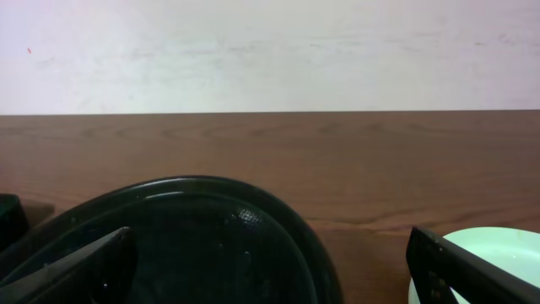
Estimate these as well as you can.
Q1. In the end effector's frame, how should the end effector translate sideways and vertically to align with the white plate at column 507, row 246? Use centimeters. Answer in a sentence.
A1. It's 22.8 cm right and 11.9 cm down.

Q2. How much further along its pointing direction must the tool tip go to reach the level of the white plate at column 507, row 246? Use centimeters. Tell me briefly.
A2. Roughly 12.8 cm ahead of the tips.

